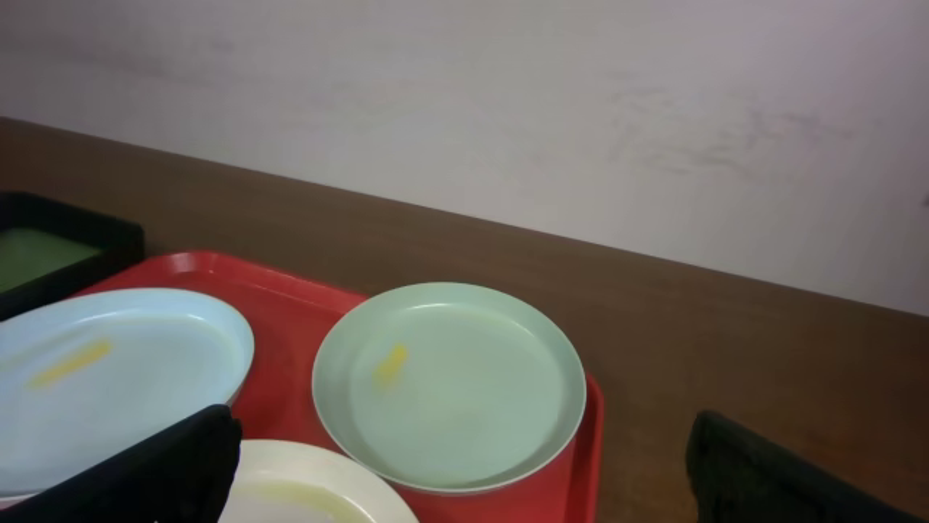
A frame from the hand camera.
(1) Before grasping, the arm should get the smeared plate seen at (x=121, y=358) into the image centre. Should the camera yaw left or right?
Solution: left
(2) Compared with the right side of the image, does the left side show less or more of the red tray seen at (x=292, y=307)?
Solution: more
